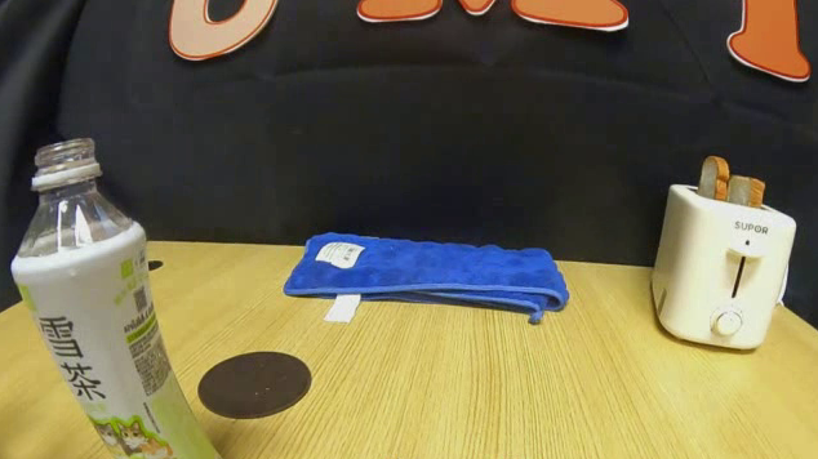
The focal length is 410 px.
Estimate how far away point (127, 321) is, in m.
0.121
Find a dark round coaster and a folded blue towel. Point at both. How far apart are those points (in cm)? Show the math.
Dark round coaster: pixel (254, 384), depth ≈ 31.5 cm
Folded blue towel: pixel (427, 273), depth ≈ 52.5 cm
Gap in the image plane ≈ 17.9 cm
Depth gap = 52.5 - 31.5 = 21.0 cm
Distance = √(gap in the image plane² + depth gap²) = √(17.9² + 21.0²) = 27.6 cm
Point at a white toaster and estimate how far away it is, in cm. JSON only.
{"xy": [725, 264], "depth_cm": 35.0}
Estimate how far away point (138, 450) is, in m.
0.136
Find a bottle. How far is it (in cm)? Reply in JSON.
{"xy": [112, 343], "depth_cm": 11.7}
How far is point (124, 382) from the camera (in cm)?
12.4
